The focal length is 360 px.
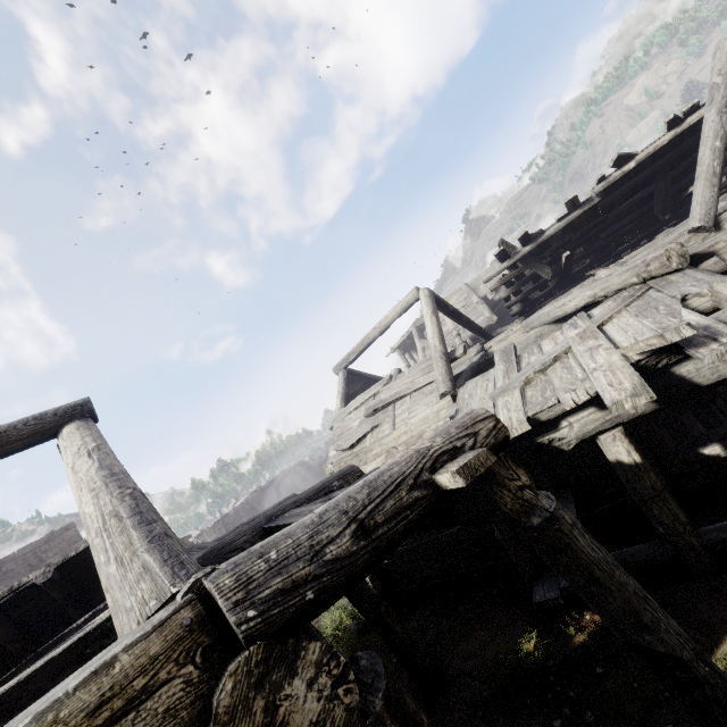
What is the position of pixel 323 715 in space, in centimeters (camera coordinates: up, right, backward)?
(-146, -17, -151)

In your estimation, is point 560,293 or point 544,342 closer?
point 544,342

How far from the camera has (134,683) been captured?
139 cm

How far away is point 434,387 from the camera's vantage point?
9.61m

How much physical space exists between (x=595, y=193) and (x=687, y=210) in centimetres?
432

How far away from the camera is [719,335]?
13.7 ft

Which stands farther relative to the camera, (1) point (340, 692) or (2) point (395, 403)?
(2) point (395, 403)

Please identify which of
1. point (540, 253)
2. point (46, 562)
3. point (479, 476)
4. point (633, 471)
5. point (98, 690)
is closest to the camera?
point (98, 690)

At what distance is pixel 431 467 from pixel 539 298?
13.8 meters

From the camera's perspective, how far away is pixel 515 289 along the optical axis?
44.2 ft

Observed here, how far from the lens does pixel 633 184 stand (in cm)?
1074

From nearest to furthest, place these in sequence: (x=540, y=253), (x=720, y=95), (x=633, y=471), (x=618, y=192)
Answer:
(x=633, y=471), (x=720, y=95), (x=618, y=192), (x=540, y=253)

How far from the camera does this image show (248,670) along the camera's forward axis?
4.83ft

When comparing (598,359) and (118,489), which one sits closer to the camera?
(118,489)

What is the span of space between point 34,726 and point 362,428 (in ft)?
31.3

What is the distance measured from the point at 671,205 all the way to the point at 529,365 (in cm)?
995

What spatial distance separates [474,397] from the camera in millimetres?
7617

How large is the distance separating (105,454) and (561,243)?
1345cm

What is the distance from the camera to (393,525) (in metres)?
2.11

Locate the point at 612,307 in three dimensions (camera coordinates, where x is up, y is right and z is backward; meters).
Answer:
(1.01, 4.47, -6.51)

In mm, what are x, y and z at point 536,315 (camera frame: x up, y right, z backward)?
(1312, 4706, -9875)

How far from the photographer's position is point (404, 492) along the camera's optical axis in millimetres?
2266

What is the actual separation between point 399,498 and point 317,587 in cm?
69
